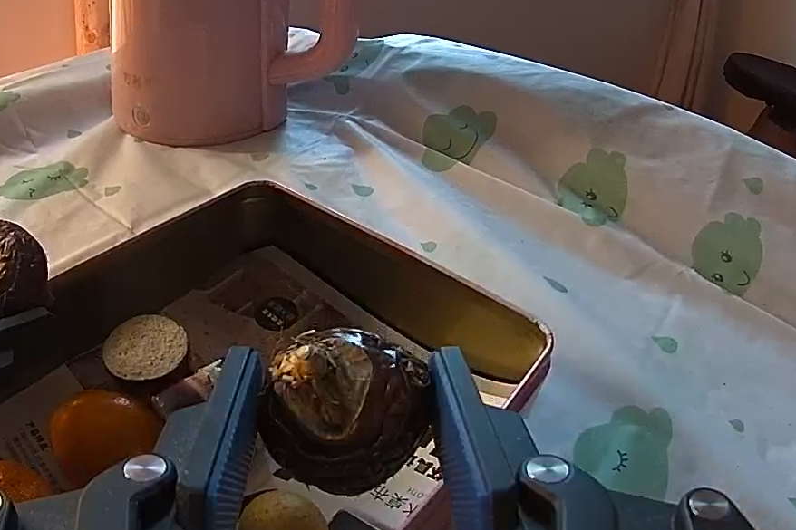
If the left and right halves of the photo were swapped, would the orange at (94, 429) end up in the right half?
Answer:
yes
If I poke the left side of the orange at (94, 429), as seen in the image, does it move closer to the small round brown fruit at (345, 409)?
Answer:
yes
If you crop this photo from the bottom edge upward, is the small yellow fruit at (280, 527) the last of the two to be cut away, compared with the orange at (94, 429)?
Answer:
no
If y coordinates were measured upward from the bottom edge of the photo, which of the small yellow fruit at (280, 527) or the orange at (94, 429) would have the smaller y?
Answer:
the small yellow fruit
